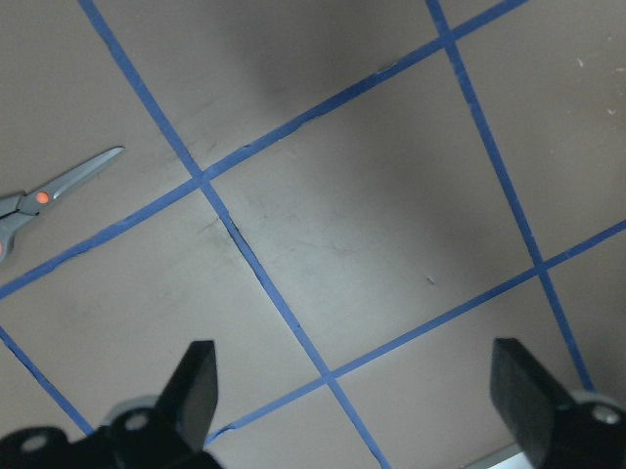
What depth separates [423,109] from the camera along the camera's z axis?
0.401 meters

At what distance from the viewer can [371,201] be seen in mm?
423

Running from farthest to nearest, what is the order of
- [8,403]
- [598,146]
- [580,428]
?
[8,403]
[598,146]
[580,428]

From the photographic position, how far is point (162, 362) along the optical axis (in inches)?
18.00

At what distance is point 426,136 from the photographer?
1.339 feet

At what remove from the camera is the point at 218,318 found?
17.58 inches

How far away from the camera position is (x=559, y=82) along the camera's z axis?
40.2 centimetres

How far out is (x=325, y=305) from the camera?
0.451m

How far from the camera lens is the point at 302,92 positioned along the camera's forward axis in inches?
15.33

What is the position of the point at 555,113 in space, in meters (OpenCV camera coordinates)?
(0.210, -0.107, 0.410)

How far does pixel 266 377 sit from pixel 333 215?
18.4cm

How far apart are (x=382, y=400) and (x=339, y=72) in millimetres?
335

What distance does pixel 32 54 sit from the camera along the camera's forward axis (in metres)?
0.367

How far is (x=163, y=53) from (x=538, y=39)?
315 millimetres

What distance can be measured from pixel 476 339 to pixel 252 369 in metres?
0.233

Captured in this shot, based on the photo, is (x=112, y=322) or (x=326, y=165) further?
(x=112, y=322)

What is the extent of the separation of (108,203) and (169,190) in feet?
0.185

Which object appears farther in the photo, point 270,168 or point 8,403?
point 8,403

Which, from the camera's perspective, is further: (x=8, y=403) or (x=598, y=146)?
(x=8, y=403)

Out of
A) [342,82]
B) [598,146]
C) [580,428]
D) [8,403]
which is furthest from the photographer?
[8,403]

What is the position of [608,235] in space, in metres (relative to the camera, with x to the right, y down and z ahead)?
(0.285, 0.003, 0.451)

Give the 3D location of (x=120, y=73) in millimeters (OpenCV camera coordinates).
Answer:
(-165, -131, 375)

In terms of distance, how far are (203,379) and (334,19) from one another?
334 millimetres
